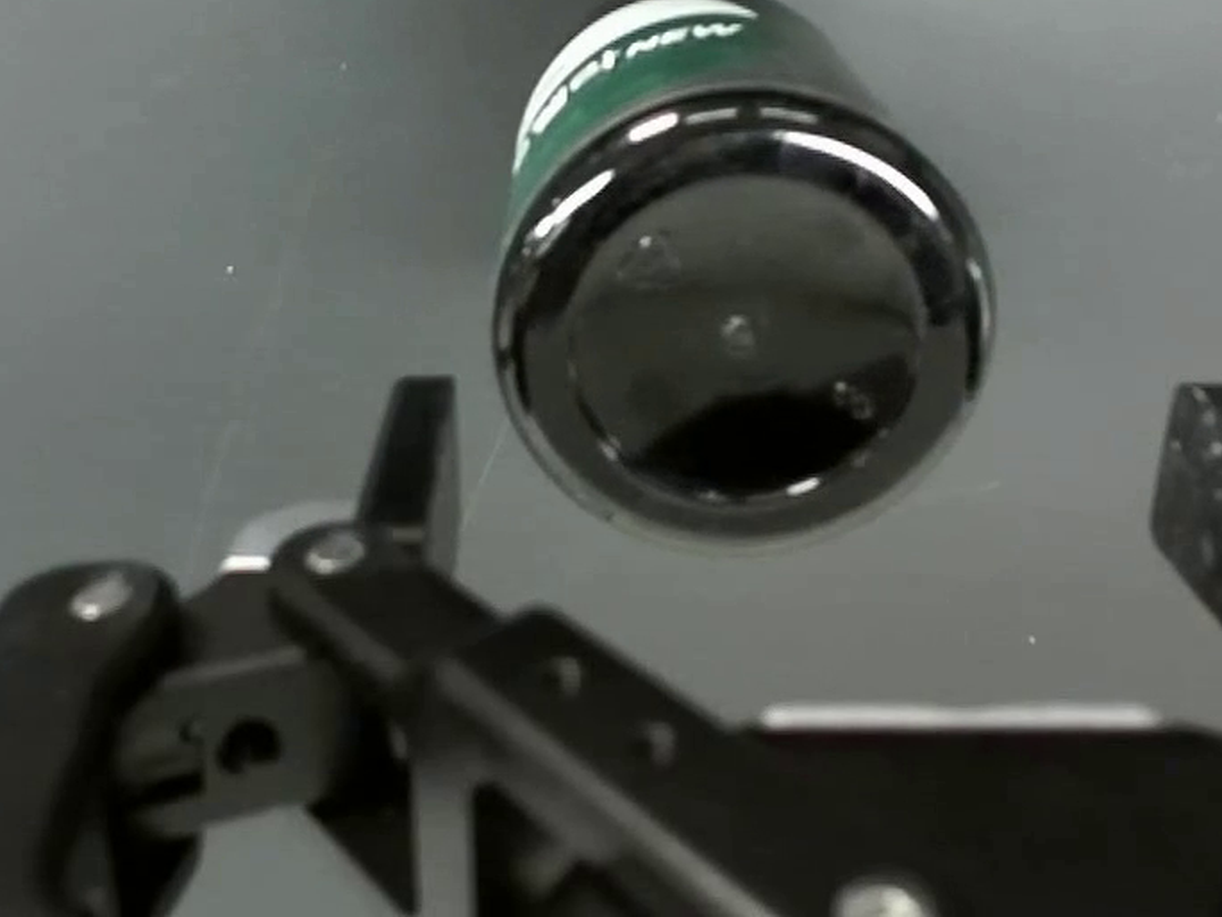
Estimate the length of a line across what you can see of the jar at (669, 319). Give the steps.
Physical size ≈ 6.1 cm
Edge pixels: (530, 442), (889, 127)
Apparent size = √((889 − 530)² + (442 − 127)²) = 478 px
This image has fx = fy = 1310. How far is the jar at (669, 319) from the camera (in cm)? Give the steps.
Distance = focal length × physical size ÷ apparent size = 1310 × 6.1 ÷ 478 = 16.7 cm
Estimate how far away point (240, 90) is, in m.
0.27
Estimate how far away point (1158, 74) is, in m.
0.27
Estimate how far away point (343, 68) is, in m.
0.27
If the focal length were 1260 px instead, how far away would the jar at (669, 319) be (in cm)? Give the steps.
Distance = focal length × physical size ÷ apparent size = 1260 × 6.1 ÷ 478 = 16.1 cm
